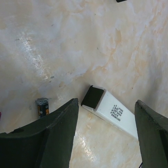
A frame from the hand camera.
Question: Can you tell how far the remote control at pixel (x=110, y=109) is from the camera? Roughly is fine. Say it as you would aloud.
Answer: One hundred eighty-two millimetres.

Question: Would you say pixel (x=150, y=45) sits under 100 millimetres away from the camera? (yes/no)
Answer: No.

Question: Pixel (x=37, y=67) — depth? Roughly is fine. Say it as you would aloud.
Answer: One hundred forty-five millimetres.

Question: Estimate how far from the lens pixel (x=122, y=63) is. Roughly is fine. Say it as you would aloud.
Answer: Two hundred twenty-three millimetres.

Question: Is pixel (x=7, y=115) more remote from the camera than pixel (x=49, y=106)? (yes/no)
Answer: No.

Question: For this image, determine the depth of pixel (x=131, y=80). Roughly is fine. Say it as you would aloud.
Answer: Two hundred forty-five millimetres.

